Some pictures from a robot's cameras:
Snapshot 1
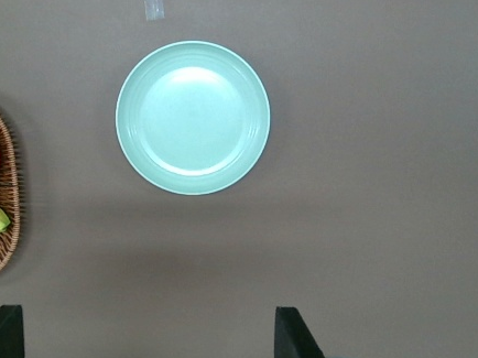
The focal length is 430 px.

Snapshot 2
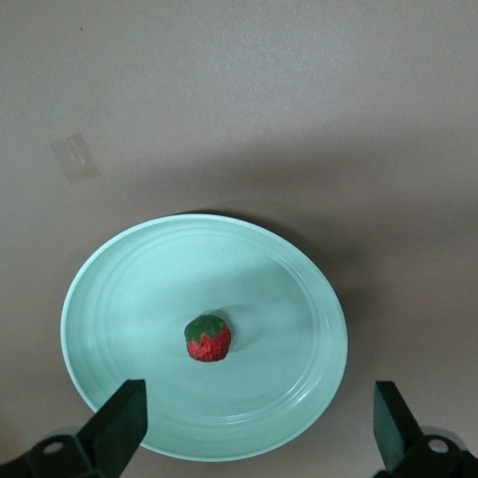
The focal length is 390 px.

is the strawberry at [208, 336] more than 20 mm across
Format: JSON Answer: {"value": true}
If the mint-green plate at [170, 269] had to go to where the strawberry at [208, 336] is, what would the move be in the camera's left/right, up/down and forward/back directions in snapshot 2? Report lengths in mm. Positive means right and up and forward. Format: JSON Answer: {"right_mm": 29, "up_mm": -44, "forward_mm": -13}
